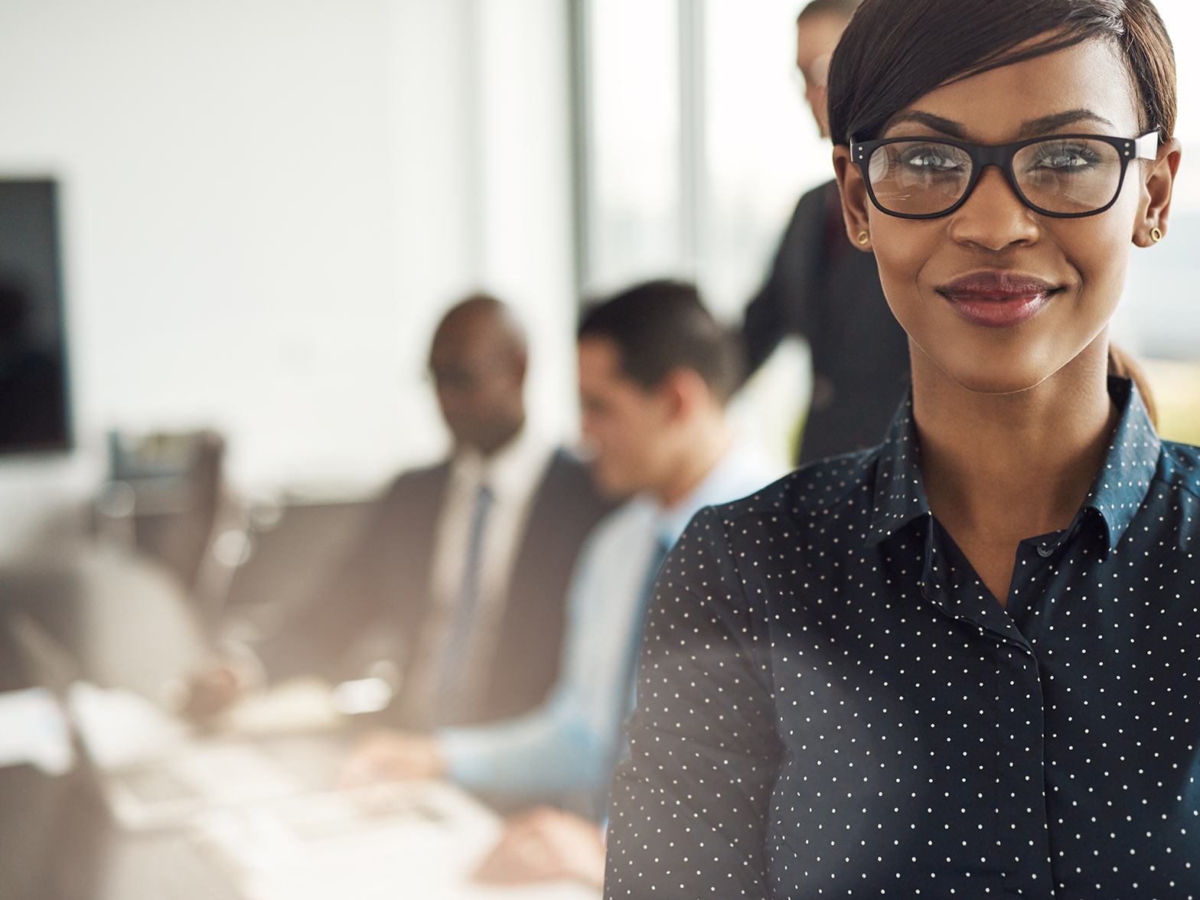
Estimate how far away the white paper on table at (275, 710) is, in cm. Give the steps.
Edges: (221, 725), (340, 713)
Physical size ≈ 23.3 cm
Size in pixels = √((340 - 221)² + (725 - 713)²) = 120 px
Focal length ≈ 1350 px
Distance = focal length · physical size / size in pixels = 1350 · 23.3 / 120 = 262.1 cm
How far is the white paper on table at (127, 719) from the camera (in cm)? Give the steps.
Edges: (76, 727), (185, 728)
Physical size ≈ 20.6 cm
Size in pixels = √((185 - 76)² + (728 - 727)²) = 109 px
Distance = focal length · physical size / size in pixels = 1350 · 20.6 / 109 = 255.1 cm
